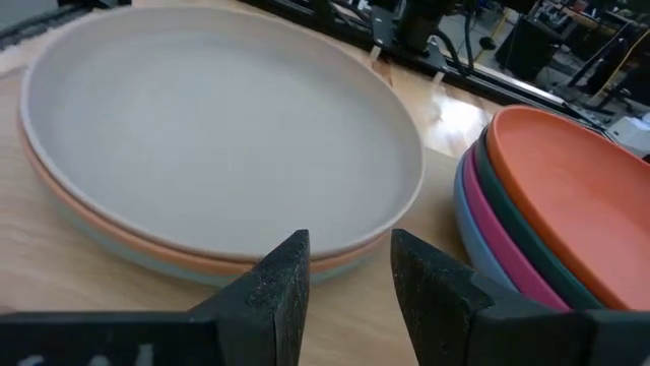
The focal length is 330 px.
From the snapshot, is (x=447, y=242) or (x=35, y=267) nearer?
(x=35, y=267)

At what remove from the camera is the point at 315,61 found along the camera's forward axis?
0.770ft

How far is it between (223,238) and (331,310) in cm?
5.5

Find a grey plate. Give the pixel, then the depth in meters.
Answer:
[203,132], 0.177 meters

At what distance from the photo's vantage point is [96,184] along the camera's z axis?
13.2 centimetres

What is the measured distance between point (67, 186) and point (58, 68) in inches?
3.09

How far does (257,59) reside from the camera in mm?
226

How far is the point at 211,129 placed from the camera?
18.1 cm

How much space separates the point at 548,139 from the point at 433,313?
204 millimetres

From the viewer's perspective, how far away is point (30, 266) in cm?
11.6

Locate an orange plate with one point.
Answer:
[569,183]

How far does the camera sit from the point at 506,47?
10.899ft

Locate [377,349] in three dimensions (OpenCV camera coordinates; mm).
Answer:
(22, 67, 134)

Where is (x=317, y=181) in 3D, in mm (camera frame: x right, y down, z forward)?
(-3, -2, 178)

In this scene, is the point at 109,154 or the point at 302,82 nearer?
the point at 109,154

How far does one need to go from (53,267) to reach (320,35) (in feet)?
1.45

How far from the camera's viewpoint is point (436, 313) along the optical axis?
73 mm

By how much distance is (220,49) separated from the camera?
0.22m

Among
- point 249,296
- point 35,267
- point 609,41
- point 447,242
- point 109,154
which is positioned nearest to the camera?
point 249,296
